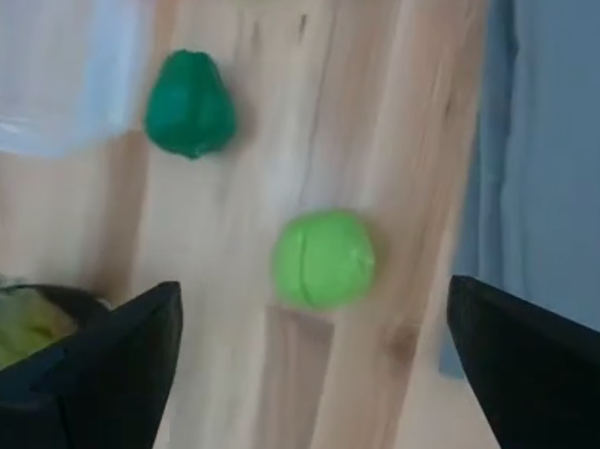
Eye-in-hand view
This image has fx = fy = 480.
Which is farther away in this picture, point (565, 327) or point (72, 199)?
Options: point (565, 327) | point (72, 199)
point (72, 199)
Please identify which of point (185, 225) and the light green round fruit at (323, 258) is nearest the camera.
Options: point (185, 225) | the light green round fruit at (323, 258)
the light green round fruit at (323, 258)
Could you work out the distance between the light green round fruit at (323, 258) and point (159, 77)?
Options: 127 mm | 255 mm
127 mm
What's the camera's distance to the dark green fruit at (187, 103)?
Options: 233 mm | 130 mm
233 mm
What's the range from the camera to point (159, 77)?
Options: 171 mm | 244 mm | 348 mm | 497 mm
244 mm
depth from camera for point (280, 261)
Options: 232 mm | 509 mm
232 mm
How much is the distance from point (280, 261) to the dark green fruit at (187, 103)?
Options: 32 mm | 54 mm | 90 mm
90 mm
